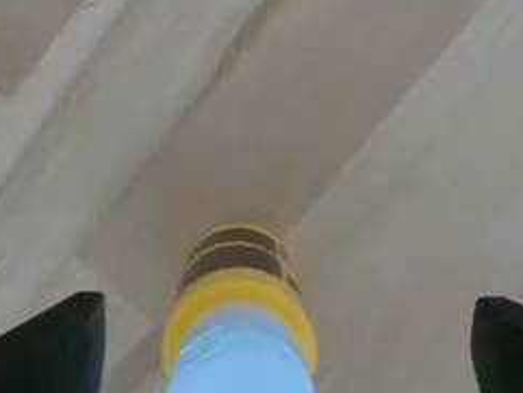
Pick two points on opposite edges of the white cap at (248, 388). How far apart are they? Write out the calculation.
Physical span ≈ 2.6 cm
Endpoints: (170, 388), (313, 388)
Span in pixels = 313 - 170 = 143 px
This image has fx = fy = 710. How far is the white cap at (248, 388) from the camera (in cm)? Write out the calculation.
Depth = focal length * physical span / span in pixels = 710 * 2.6 / 143 = 12.9 cm
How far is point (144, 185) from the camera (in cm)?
22.2
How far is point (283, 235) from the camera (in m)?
0.224
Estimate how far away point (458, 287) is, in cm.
22.4
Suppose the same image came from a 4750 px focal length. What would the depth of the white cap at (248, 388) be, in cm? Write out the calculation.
Depth = focal length * physical span / span in pixels = 4750 * 2.6 / 143 = 86.4 cm
